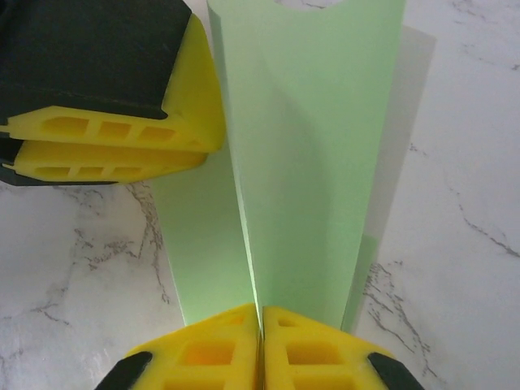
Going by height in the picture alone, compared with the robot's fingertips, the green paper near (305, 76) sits higher.
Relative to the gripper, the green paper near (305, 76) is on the right.
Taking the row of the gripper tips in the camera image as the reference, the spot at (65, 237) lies above it.
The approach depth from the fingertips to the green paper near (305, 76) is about 7.0 cm.
